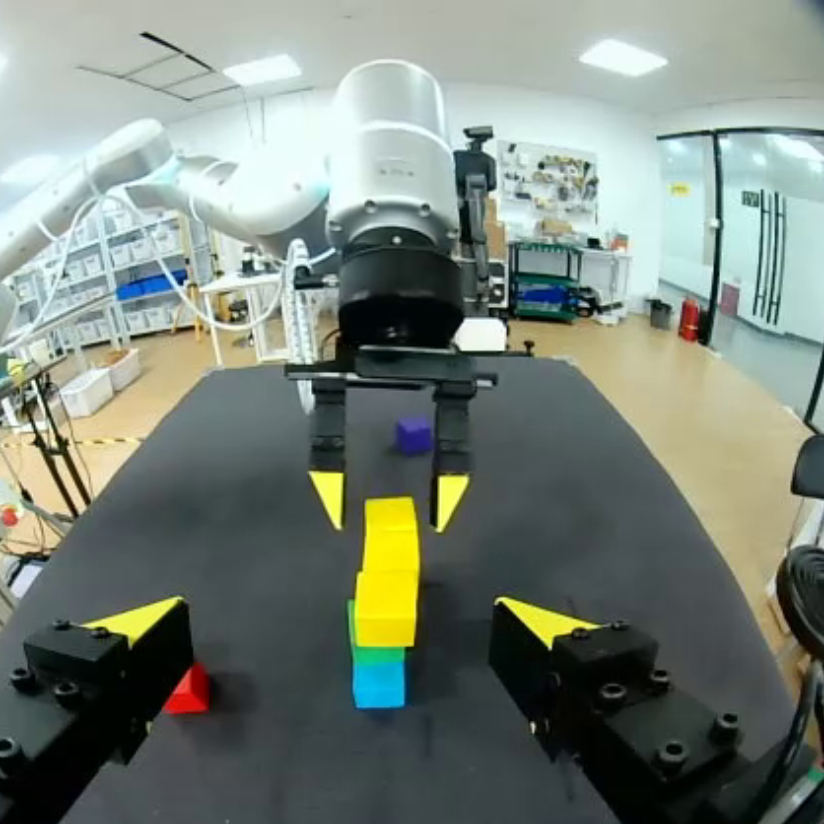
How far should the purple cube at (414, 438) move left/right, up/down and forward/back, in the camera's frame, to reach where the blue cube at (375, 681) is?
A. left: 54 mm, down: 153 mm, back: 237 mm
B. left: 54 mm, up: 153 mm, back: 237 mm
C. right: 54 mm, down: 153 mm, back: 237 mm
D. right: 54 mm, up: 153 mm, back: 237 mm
A. left: 54 mm, down: 153 mm, back: 237 mm
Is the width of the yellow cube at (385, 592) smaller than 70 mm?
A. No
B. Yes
B. Yes
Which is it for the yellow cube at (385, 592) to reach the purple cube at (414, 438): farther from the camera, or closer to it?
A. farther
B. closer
A. farther
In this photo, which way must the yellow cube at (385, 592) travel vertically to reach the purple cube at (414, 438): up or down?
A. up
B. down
A. up
